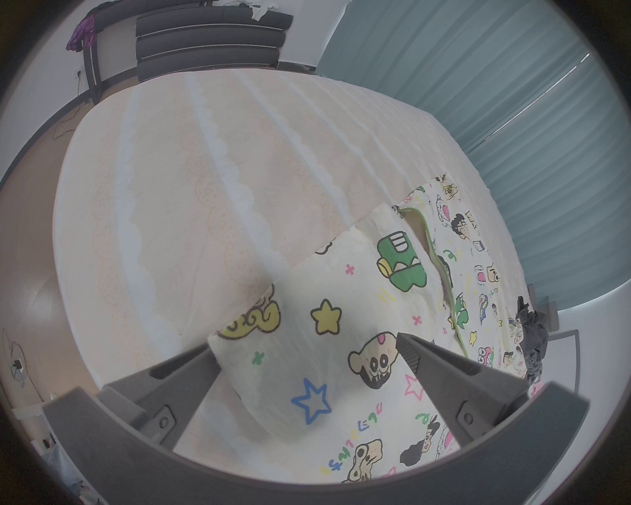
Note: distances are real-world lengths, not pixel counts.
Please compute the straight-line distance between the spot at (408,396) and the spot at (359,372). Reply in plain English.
About 6.1 cm apart.
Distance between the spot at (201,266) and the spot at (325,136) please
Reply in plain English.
Around 18.9 cm.
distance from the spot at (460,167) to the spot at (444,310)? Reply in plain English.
Around 64.2 cm.
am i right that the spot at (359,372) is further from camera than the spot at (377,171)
no
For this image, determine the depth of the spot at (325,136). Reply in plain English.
About 17.9 cm from the camera.
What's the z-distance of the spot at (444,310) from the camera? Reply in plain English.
Approximately 15.1 cm.
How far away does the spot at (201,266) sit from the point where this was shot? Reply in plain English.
It's roughly 8.6 cm from the lens.
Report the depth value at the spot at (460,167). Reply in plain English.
It's 47.3 cm away.
